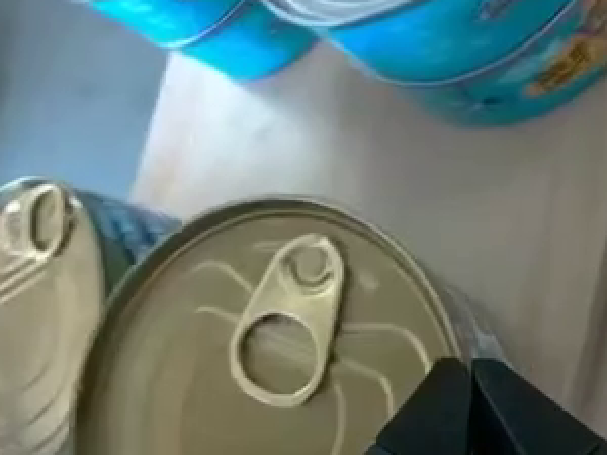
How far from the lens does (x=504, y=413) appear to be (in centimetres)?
7.8

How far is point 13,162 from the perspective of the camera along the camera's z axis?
2457 millimetres

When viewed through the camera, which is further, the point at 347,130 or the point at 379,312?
the point at 347,130

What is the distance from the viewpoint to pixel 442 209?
0.185m

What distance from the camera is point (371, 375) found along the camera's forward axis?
12.0 cm

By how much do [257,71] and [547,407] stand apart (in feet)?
0.613

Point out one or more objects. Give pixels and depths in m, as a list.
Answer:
- blue-sided tins (450, 1): 0.127 m
- gold-topped tin (257, 365): 0.135 m

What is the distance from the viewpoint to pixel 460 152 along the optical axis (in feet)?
0.608

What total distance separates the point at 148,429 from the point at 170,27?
0.416 feet

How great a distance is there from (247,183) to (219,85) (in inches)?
1.80

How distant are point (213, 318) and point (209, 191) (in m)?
0.117

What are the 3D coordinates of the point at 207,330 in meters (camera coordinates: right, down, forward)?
(-0.020, 0.022, 0.144)

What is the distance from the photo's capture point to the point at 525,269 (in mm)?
164

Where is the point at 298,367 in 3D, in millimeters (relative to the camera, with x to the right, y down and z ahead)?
(-1, 28, 130)

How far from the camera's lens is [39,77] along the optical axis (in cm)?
245.6

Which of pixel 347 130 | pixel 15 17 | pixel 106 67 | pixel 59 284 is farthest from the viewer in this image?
pixel 15 17

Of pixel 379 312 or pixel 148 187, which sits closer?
pixel 379 312

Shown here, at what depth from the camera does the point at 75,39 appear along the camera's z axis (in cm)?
235.0
